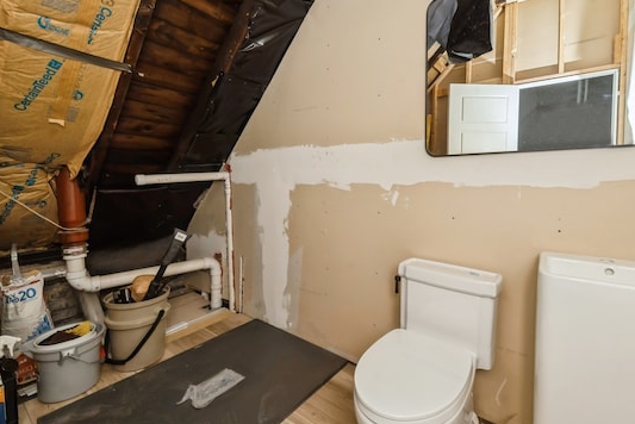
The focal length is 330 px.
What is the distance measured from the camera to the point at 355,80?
1.68 meters

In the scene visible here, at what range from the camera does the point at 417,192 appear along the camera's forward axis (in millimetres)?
1512

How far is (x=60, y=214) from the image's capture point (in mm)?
1983

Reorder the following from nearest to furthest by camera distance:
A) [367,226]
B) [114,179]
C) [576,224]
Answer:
[576,224] → [367,226] → [114,179]

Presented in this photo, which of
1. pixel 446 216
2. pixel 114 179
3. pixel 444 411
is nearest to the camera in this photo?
pixel 444 411

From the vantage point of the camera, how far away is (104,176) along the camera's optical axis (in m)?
2.11

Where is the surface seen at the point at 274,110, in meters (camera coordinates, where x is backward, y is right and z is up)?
(-2.09, -0.27, 0.64)

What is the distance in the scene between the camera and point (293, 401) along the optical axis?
1569 mm

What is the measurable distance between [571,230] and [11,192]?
2698 millimetres

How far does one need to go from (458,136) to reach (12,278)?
7.62 feet

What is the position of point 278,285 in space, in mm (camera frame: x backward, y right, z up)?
(-2218, -255, -484)

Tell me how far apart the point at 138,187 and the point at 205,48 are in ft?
3.50

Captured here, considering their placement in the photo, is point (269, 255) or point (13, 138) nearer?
point (13, 138)

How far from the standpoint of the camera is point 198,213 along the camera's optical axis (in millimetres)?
2778

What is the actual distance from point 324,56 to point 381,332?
151 cm

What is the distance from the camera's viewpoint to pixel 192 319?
2388 mm

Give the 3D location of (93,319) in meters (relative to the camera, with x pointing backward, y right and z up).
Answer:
(-2.15, -1.40, -0.68)

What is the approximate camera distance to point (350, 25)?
5.48 ft

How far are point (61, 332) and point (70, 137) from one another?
0.99 meters

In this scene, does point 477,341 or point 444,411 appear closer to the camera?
point 444,411

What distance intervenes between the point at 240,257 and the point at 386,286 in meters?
1.22

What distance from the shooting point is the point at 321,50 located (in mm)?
1815

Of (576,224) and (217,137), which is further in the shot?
(217,137)
